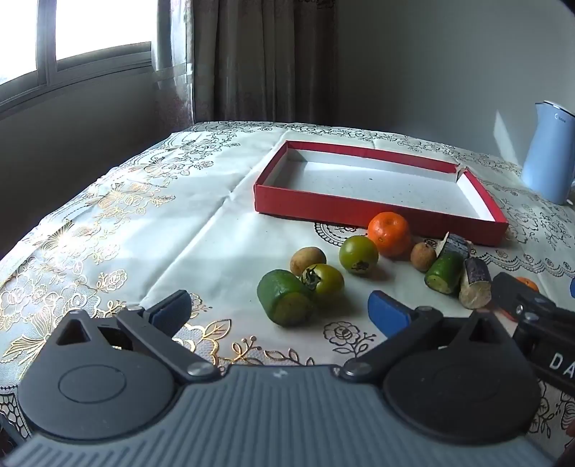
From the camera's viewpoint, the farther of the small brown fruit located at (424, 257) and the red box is the red box.
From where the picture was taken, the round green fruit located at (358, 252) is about eight inches away.
